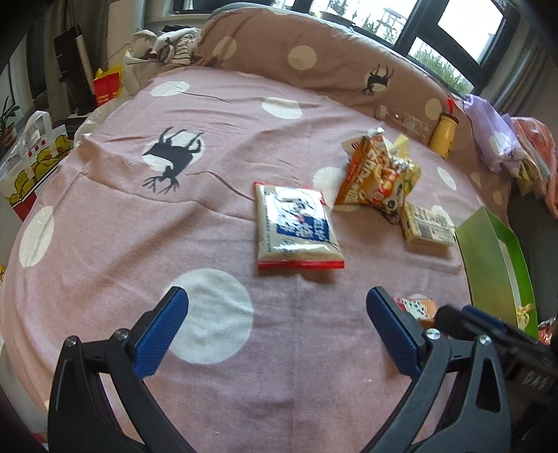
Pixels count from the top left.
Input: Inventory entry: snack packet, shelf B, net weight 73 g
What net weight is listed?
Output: The listed net weight is 73 g.
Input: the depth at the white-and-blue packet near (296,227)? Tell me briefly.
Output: The depth at the white-and-blue packet near (296,227) is 18.3 cm.
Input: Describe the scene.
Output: Several snack-like packets lie on a pinkish cloth with pale dots and dark animal prints. Two dark gripper fingers with blue pads reach in from the bottom, and there are windows and assorted bags around the edges.
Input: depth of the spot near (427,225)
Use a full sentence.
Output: The estimated depth of the spot near (427,225) from the camera is 23.1 cm.
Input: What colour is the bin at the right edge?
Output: The bin is green.
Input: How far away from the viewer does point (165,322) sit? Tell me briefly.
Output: Point (165,322) lies at roughly 7.9 cm from the camera.
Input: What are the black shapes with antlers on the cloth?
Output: They are printed deer.
